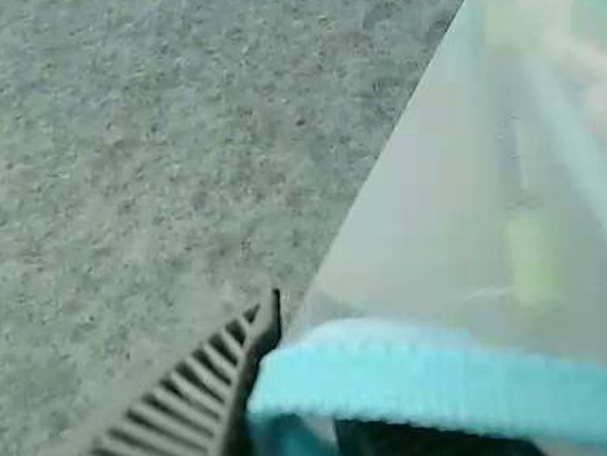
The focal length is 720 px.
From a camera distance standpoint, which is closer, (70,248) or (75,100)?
(70,248)

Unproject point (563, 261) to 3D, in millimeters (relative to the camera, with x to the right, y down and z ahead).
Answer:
(62, 8, 169)

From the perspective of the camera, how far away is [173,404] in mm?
92

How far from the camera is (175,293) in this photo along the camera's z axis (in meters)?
0.24

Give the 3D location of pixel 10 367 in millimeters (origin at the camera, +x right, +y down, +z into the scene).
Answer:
(-93, 44, 242)

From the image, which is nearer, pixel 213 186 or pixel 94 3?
pixel 213 186

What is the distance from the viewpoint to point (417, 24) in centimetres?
27.7

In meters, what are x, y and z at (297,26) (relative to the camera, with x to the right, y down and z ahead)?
(-0.002, -0.085, 0.298)

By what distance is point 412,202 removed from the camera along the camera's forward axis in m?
0.19

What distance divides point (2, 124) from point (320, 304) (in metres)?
0.20

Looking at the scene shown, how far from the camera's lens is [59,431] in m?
0.22

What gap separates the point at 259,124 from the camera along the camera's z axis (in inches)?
10.68

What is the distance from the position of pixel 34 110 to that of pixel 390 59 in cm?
15.6

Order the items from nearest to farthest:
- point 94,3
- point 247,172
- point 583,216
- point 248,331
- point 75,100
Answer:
point 248,331, point 583,216, point 247,172, point 75,100, point 94,3

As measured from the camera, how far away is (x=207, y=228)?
250 millimetres

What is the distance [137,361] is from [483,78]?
13.6 cm

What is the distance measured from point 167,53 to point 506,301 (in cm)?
20.3

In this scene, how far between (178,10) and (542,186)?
0.21 meters

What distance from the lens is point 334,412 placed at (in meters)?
0.09

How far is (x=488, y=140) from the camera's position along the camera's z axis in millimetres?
193

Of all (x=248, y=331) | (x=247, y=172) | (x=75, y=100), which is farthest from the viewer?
(x=75, y=100)

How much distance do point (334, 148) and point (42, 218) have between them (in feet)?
0.37

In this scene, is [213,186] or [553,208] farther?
[213,186]
